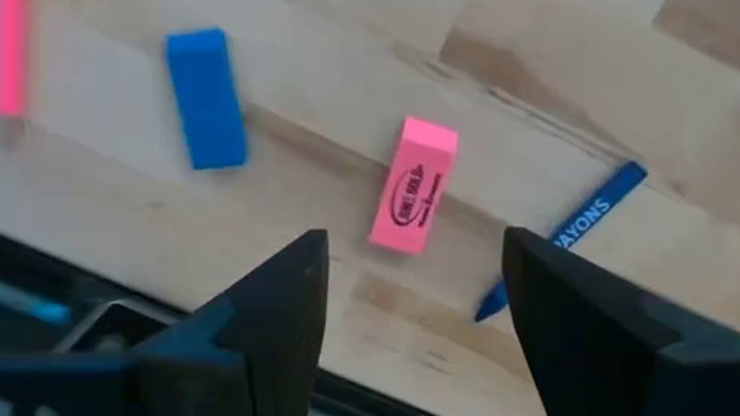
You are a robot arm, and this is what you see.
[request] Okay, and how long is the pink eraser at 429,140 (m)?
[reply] 0.051
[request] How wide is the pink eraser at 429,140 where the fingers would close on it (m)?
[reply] 0.022
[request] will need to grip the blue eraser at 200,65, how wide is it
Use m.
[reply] 0.021
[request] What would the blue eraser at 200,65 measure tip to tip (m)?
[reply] 0.050
